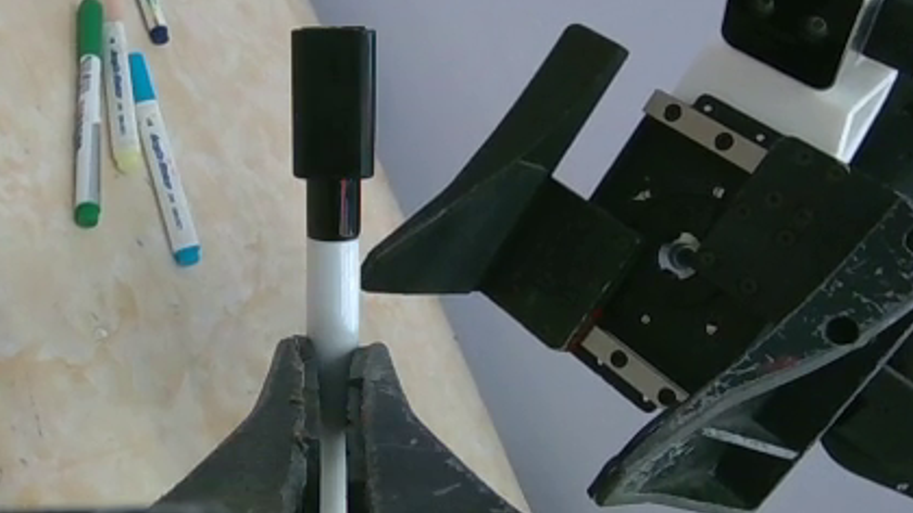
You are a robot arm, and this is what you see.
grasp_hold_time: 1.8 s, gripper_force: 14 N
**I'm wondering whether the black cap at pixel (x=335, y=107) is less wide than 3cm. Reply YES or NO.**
YES

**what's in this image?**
A gripper holds a white marker with a black cap, with another dark robot gripper beside it and several pens on the table.

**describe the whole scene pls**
Dark gripper jaws at the bottom hold a white marker with a black cap upright in the frame, and a second dark robot gripper reaches in from the right. On the left is a light, wood-toned tabletop with several markers, including green and blue ones. The area beyond the table edge is a plain pale grey-lavender.

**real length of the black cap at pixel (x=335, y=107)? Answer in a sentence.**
Based on the photo, the length of the black cap at pixel (x=335, y=107) is estimated at 2.3cm.

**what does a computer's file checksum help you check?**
It helps you check whether a file was changed or corrupted.

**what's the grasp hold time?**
1.8 s

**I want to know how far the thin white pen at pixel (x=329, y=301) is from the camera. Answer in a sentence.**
The distance between the lens and the thin white pen at pixel (x=329, y=301) is 13.8cm.

